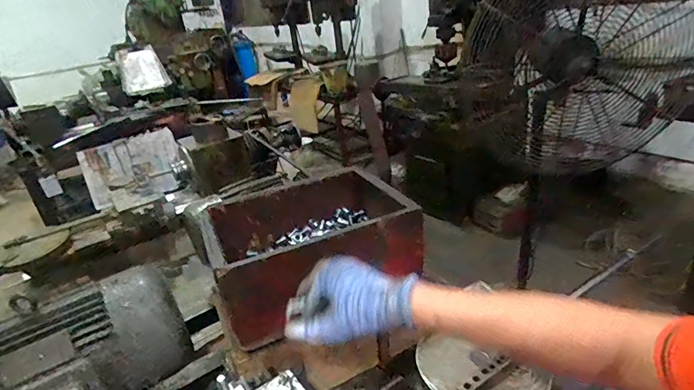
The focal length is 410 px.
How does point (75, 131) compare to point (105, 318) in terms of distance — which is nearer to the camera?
point (105, 318)

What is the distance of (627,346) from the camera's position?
0.352 m

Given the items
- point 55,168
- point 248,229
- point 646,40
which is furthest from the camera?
point 55,168

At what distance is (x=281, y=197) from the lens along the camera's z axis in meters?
0.843

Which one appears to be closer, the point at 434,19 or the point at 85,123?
the point at 434,19

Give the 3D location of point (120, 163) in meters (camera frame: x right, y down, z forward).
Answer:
(-1.432, -0.201, 2.582)

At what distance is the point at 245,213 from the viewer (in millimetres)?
826

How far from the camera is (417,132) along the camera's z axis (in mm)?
2530

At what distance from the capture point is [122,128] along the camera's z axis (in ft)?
8.398

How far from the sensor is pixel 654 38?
1056mm

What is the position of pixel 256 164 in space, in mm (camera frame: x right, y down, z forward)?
(-301, -102, 1355)

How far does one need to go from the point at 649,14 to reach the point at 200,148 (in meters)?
1.331

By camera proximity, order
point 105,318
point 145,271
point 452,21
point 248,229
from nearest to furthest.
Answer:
point 105,318
point 145,271
point 248,229
point 452,21

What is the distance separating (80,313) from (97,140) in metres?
2.313

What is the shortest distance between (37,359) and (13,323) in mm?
84

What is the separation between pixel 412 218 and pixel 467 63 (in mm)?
922

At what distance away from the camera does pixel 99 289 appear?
64.0cm

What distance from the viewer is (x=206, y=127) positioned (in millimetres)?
1338

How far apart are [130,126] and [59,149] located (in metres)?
0.408

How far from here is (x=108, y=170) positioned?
2559mm

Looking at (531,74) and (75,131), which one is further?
(75,131)

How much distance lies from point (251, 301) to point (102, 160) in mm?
2415

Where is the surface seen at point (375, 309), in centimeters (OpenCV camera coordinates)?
(2.8, 11.3, 40.1)
